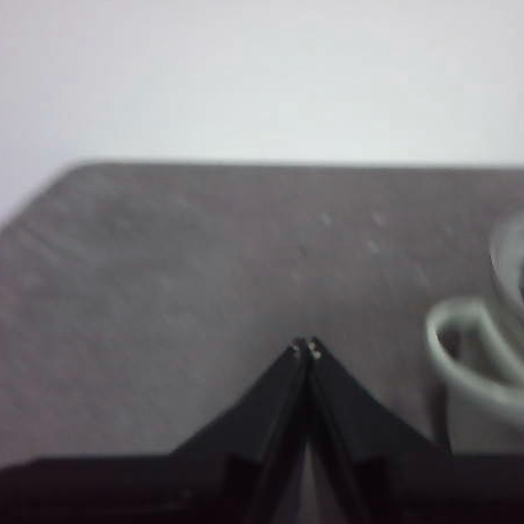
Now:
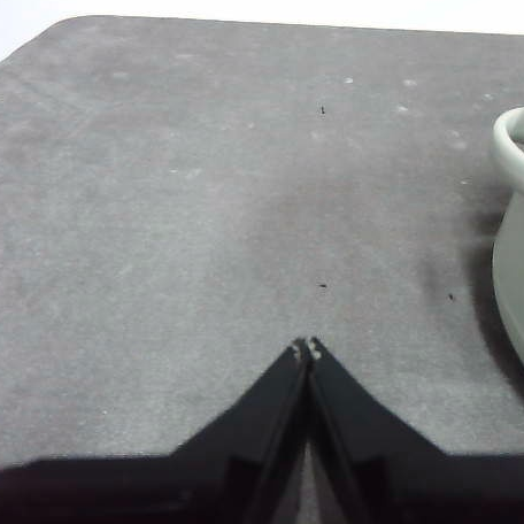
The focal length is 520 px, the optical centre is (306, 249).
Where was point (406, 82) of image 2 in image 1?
[377, 219]
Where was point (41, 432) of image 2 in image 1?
out of view
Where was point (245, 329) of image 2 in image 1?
hidden
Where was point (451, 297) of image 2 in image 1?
hidden
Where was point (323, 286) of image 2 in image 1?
hidden
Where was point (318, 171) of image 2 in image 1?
[299, 315]
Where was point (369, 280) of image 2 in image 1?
hidden
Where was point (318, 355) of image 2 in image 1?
on the gripper
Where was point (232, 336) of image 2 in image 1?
hidden
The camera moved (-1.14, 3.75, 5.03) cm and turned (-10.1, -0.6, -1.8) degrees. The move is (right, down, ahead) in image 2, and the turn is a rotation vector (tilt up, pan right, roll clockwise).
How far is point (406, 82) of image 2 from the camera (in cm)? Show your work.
Match in image 1: (377, 219)
Lens distortion: small
Corrected for the turn = (377, 219) rotated by (10.1, 0.6, 1.8) degrees = (387, 127)
Shift in y = 127 - 82 = 45 px
Pixels from centre = 127 - 249 = -122 px
Depth = (focal length * move down - pixels from centre * move ahead) / shift = (520 * 3.75 - (-122) * 5.03) / 45 = (1950 - (-613.66)) / 45 = 2563.66 / 45 = 57.0 cm
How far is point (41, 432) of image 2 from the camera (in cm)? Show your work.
Match in image 1: out of view, so can't triangulate
Depth by eye: about 22.3 cm
